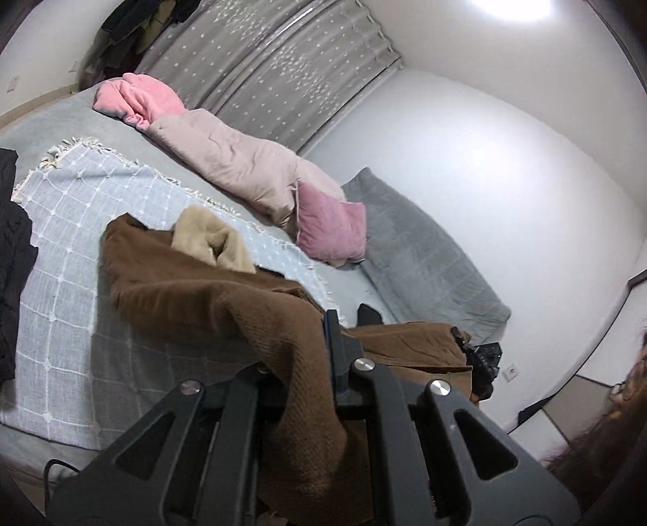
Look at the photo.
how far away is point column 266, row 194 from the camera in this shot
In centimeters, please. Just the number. 107.0
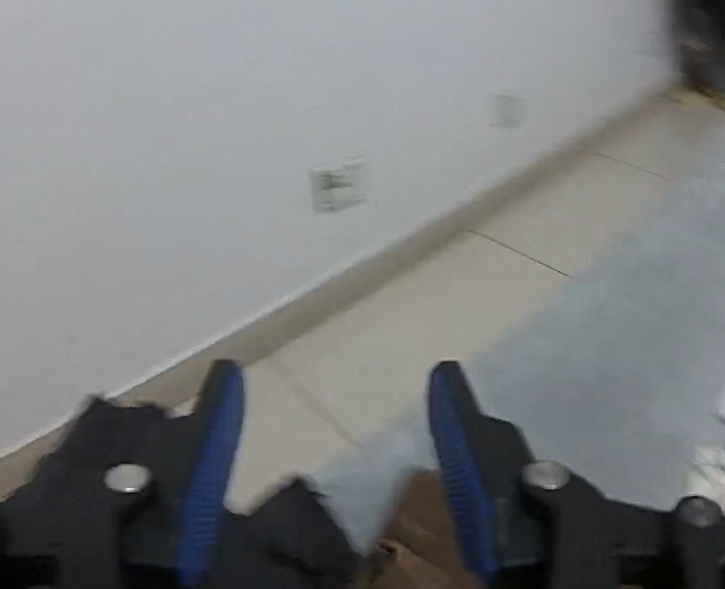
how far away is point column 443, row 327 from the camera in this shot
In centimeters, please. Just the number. 110.4
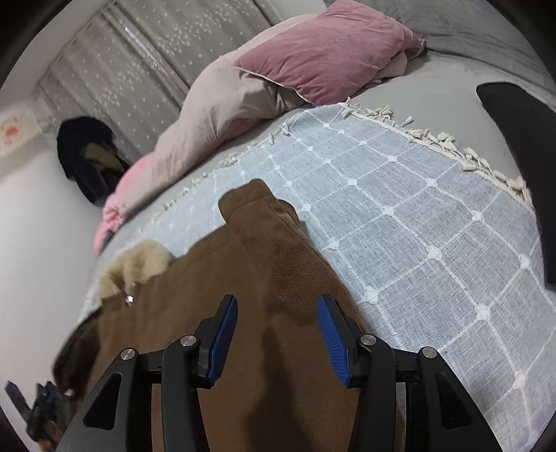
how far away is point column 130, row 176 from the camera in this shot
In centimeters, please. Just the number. 109.5
